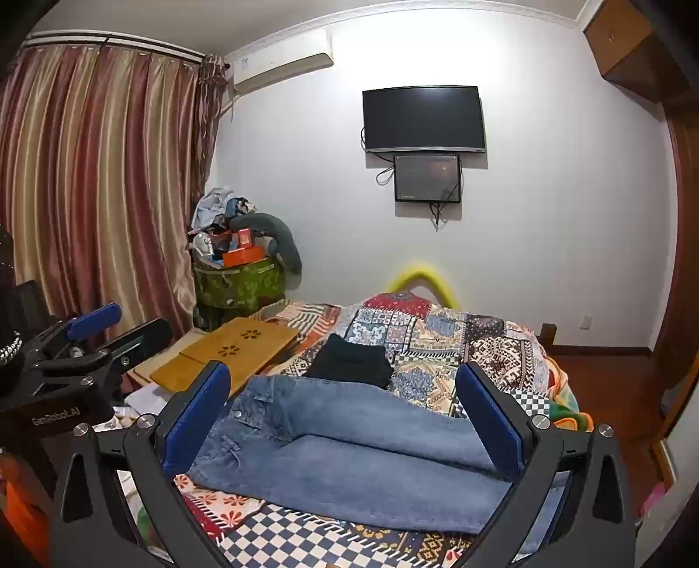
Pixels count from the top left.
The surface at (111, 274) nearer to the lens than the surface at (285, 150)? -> yes
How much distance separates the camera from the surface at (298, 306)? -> ~1.30 metres
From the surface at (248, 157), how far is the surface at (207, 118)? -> ~0.52 metres
